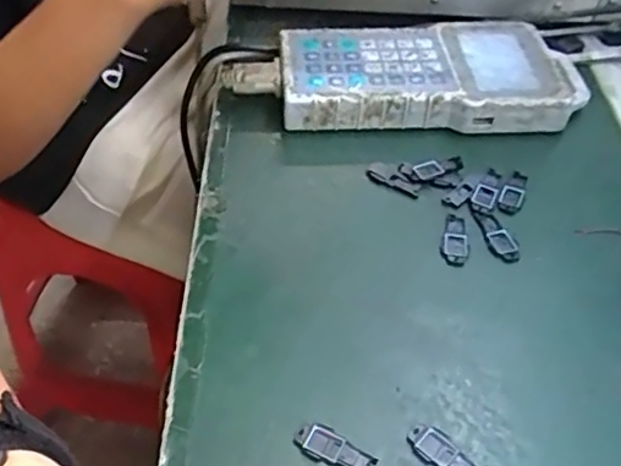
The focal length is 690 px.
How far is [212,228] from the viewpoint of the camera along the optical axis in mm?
429

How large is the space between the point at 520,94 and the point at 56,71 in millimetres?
319

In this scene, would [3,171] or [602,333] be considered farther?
[3,171]

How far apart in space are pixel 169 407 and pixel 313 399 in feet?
0.239

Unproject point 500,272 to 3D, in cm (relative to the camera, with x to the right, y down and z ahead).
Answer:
(11.2, 2.3, 41.5)

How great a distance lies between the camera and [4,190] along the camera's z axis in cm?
77.9

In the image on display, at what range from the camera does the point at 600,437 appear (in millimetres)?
347

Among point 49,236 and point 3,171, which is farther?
point 49,236

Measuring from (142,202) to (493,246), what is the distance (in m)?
0.407

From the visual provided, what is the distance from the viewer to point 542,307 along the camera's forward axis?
396 mm

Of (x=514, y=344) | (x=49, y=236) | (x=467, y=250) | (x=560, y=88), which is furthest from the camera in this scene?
(x=49, y=236)

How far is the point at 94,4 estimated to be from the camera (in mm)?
429

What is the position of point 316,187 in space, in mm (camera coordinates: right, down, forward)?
(4, -30, 455)

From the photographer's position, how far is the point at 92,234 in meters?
0.759

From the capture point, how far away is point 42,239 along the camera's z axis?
2.728ft

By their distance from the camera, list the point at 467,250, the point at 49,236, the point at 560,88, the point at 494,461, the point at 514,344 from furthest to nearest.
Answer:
the point at 49,236
the point at 560,88
the point at 467,250
the point at 514,344
the point at 494,461

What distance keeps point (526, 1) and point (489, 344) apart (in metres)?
0.317

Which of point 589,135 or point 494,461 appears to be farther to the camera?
point 589,135

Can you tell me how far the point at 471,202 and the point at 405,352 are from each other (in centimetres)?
12.5

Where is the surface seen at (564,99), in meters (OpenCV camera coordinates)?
(0.175, -0.092, 0.485)

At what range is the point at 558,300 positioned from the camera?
0.401 meters

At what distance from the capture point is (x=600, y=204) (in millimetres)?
453

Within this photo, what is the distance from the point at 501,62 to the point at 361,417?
0.978ft
